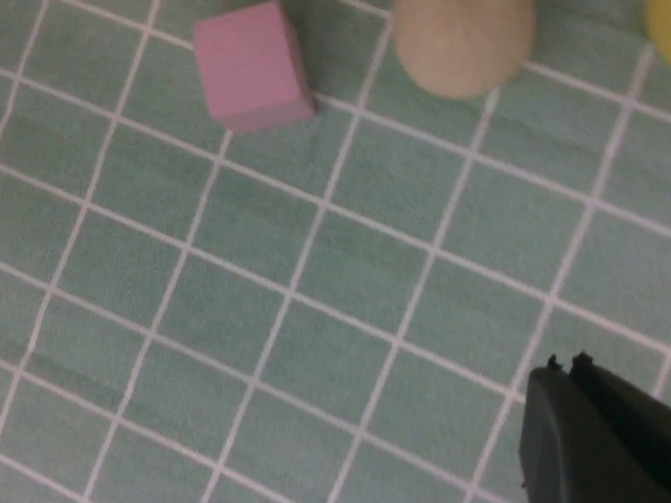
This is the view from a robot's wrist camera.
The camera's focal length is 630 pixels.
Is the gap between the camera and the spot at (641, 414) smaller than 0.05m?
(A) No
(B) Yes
A
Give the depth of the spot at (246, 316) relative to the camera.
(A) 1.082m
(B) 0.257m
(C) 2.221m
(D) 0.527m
B
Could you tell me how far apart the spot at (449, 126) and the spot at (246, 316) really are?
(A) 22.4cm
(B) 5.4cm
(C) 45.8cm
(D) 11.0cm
D
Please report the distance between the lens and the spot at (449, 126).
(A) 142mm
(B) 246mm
B
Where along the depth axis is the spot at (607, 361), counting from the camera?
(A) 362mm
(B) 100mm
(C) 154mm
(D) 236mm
D
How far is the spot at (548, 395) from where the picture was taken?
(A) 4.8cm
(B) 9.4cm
B
